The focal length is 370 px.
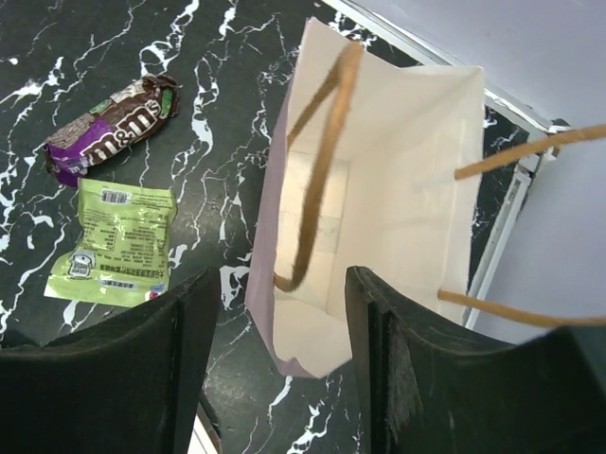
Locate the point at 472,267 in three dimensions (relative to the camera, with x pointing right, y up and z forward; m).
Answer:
(0.183, -0.040, 0.402)

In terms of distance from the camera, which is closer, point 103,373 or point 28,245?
point 103,373

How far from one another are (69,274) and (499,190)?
428 mm

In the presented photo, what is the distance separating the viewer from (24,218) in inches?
11.86

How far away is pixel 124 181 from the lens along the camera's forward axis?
32.0 centimetres

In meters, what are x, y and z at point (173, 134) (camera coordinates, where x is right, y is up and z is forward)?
(-0.116, 0.085, 0.331)

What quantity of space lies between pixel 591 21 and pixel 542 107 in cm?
12.8

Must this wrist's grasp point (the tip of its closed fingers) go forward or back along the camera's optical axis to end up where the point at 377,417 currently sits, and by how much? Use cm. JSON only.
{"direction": "back", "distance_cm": 5.2}

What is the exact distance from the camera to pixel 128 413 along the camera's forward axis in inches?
2.56

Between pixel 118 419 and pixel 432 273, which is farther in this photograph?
pixel 432 273

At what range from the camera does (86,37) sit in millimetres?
316

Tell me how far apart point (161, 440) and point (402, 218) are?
174mm

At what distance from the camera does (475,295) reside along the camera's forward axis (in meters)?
0.409

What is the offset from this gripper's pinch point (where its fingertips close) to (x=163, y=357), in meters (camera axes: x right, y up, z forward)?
(-0.023, -0.011, -0.068)

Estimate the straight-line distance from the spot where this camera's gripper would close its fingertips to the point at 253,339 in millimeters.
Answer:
214

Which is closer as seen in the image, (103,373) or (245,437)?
(103,373)

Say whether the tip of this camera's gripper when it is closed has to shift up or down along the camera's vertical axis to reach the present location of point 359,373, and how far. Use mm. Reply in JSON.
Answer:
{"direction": "down", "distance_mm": 30}

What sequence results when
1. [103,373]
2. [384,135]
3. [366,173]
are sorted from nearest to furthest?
[103,373] < [384,135] < [366,173]

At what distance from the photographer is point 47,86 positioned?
1.010ft

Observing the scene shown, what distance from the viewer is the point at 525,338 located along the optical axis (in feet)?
1.223

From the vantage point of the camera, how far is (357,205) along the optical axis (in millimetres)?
316

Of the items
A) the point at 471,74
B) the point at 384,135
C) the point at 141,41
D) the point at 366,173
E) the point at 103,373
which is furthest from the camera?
the point at 141,41

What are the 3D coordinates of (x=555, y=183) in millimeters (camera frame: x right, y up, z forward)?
(300, 56, 440)

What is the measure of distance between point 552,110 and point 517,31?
4.97 inches

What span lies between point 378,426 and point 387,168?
18.9 cm

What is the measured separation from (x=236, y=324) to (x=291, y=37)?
0.279 m

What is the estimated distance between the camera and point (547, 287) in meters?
0.377
